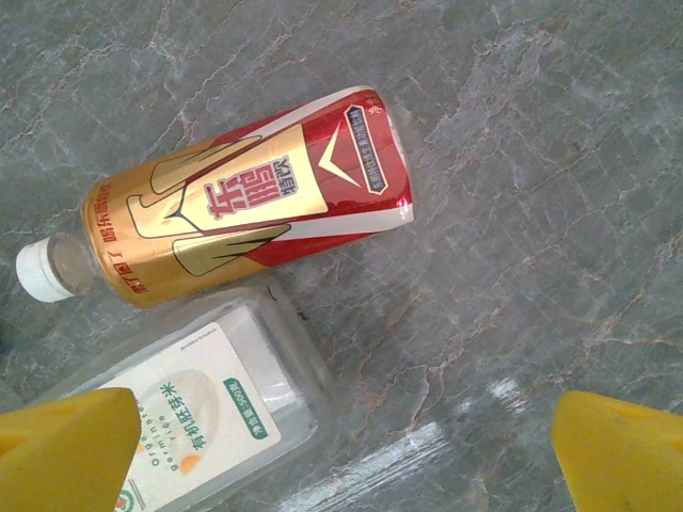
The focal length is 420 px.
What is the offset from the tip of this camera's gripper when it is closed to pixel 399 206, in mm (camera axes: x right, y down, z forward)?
(22, -55, 84)

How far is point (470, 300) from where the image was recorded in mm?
239

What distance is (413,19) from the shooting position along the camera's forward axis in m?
0.24

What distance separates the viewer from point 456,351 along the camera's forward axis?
238 mm

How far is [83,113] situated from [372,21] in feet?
0.57

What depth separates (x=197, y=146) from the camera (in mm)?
184

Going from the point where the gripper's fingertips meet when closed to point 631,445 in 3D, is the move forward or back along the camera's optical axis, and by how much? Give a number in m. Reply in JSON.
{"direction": "back", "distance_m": 0.024}

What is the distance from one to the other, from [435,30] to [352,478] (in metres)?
0.26

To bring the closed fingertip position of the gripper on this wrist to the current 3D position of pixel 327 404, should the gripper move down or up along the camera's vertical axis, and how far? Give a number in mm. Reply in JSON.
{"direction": "down", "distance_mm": 34}

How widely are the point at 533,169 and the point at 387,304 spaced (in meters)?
0.12

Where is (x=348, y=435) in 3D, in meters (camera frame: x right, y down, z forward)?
(0.001, 0.104, 0.236)

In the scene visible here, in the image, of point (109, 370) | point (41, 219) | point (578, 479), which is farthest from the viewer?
point (41, 219)

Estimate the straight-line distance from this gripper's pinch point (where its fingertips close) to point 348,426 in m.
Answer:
0.16

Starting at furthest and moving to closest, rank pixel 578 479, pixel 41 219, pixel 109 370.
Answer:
pixel 41 219, pixel 109 370, pixel 578 479

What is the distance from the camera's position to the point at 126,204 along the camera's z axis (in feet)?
0.56

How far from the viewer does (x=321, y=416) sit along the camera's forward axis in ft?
0.61

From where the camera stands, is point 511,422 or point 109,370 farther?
point 511,422

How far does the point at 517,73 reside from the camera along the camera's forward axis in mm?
241

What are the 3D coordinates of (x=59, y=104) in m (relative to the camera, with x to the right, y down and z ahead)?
(-0.163, -0.085, 0.235)

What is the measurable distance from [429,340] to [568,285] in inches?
3.42

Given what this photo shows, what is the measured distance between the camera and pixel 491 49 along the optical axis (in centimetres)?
24.1

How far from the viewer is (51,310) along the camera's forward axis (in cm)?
23.4

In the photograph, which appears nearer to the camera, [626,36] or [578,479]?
[578,479]

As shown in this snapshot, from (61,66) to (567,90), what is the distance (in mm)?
292

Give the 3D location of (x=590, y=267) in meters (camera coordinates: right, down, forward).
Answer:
(0.142, 0.009, 0.240)

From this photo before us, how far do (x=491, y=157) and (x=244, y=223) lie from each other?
14.9cm
